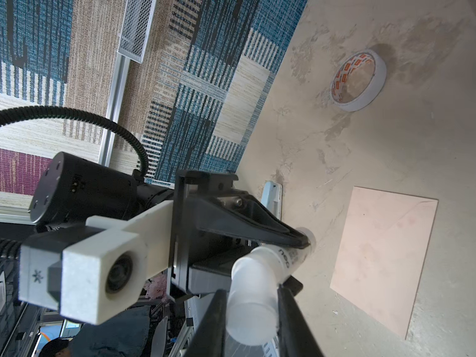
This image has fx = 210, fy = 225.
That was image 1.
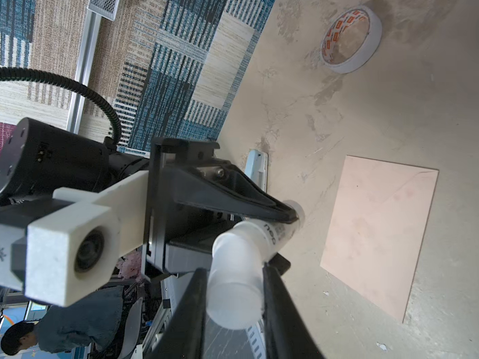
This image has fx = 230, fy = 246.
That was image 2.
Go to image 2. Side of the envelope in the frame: right.
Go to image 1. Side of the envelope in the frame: right.
